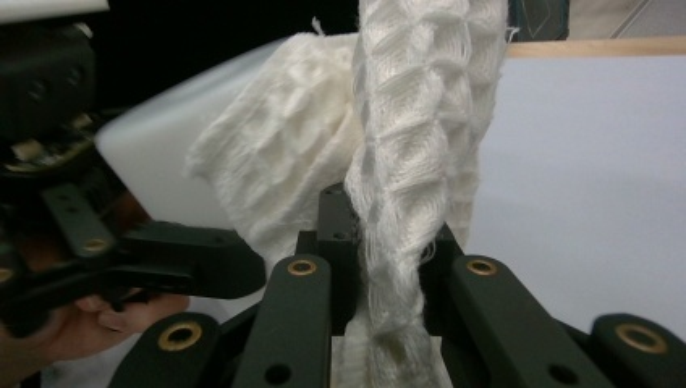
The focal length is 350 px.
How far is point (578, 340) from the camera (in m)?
0.061
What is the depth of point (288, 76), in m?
0.097
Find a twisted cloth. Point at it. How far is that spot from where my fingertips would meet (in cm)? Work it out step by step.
Where the fingertips would meet: at (370, 214), depth ~ 11.2 cm
Twisted cloth: at (382, 128), depth ~ 7.9 cm
Forward = object depth - fingertip depth = 7.9 - 11.2 = -3.3 cm
Right of the fingertips ~ 0.0 cm
Down from the fingertips ~ -2.1 cm
Total distance = sqrt(forward**2 + right**2 + down**2) = sqrt((-3.3)**2 + 0.0**2 + (-2.1)**2) = 3.9 cm
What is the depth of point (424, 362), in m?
0.078
